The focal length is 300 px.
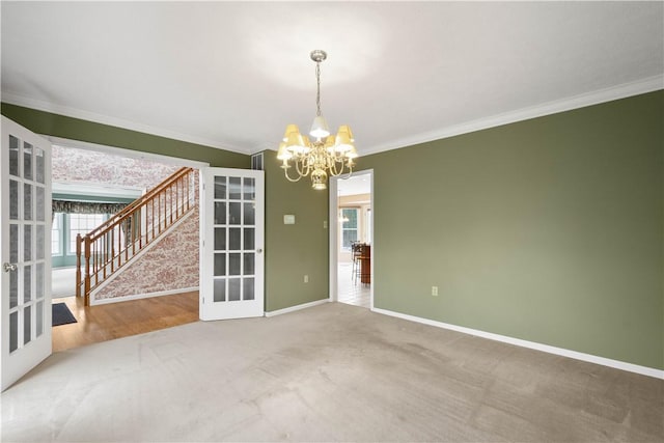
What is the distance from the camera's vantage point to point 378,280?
4.69m

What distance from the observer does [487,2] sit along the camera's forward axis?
175 cm

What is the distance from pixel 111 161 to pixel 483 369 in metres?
8.11

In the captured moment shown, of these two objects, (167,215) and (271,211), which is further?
(167,215)

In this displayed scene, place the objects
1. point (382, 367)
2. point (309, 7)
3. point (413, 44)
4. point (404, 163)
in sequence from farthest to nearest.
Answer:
1. point (404, 163)
2. point (382, 367)
3. point (413, 44)
4. point (309, 7)

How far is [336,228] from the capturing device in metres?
5.46

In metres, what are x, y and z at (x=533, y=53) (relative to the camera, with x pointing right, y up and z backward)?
(1.51, 1.26, -2.24)

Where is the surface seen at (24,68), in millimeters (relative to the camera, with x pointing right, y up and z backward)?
(-2503, 1241, -2438)

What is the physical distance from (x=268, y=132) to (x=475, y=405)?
3637 millimetres

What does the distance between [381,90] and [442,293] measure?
265 cm

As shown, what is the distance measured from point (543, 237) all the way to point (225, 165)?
424 cm

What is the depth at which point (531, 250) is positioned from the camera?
329cm

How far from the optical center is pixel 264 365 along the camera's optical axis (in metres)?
2.81

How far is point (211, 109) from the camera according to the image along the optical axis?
10.6 feet

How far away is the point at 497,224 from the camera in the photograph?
353cm

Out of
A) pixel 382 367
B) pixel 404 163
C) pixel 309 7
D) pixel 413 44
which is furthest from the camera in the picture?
pixel 404 163

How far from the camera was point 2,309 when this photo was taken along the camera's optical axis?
2.39m

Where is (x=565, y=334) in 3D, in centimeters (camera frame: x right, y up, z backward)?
(240, -116, -308)

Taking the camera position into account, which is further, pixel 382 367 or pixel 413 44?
pixel 382 367

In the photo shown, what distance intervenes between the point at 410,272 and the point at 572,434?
8.19 ft

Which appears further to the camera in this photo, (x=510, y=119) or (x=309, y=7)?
(x=510, y=119)

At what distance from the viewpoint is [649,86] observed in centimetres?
265

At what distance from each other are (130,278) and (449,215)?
5657mm
